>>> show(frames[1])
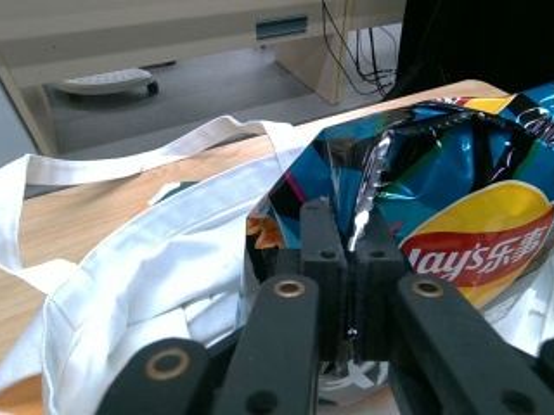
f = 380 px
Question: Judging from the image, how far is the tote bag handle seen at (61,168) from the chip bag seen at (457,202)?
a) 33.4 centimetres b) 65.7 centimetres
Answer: a

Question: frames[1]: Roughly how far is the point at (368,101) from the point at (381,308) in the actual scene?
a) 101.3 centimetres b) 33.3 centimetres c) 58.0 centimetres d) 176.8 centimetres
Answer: d

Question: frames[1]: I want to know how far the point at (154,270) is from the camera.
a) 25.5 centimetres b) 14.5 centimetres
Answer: a

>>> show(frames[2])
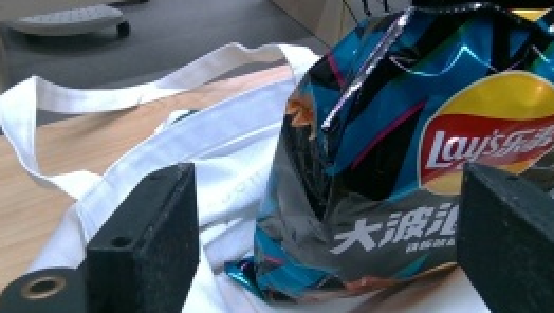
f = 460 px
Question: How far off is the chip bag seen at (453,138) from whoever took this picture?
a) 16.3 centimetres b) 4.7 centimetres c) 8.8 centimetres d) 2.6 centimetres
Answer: a

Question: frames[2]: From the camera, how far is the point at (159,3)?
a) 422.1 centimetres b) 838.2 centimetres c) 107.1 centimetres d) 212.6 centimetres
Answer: d

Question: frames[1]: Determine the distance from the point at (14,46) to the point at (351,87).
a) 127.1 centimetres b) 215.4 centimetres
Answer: a

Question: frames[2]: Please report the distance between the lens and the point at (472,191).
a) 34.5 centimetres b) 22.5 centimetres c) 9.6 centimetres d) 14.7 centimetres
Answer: c

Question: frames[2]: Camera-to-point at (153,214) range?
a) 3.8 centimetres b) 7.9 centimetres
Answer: b

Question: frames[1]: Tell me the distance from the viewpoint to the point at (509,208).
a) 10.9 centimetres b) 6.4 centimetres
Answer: a

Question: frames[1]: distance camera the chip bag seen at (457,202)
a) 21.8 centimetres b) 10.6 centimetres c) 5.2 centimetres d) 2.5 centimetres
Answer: b

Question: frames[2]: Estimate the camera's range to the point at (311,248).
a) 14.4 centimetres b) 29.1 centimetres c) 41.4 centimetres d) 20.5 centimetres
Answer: d

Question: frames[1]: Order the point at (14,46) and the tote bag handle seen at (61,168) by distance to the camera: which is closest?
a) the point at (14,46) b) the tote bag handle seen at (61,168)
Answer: b

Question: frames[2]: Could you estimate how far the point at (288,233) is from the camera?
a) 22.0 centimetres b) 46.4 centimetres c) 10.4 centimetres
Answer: a

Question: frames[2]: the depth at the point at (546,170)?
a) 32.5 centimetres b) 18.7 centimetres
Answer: b

